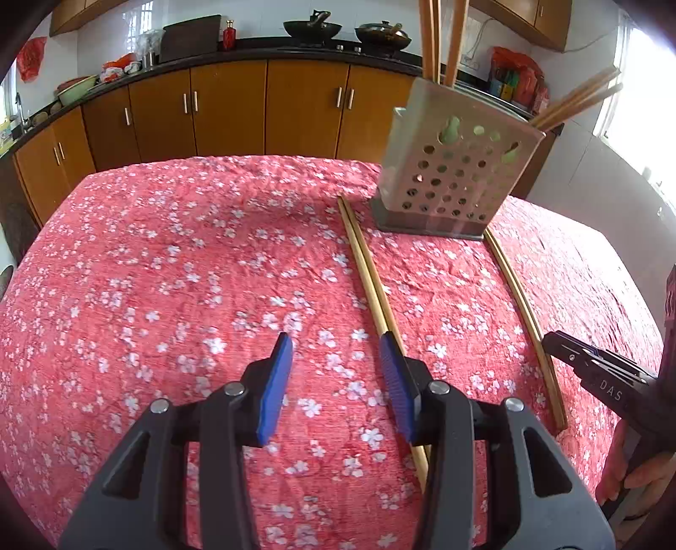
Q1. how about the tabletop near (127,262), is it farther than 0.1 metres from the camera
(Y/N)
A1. Y.

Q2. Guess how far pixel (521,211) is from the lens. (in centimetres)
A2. 34.6 centimetres.

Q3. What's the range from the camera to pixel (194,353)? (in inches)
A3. 5.5 inches.

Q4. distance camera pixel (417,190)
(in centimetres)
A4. 21.0 centimetres.

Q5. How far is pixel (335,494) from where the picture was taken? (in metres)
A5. 0.101 metres.

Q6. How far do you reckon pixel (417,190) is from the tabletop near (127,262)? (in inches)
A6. 10.4 inches.

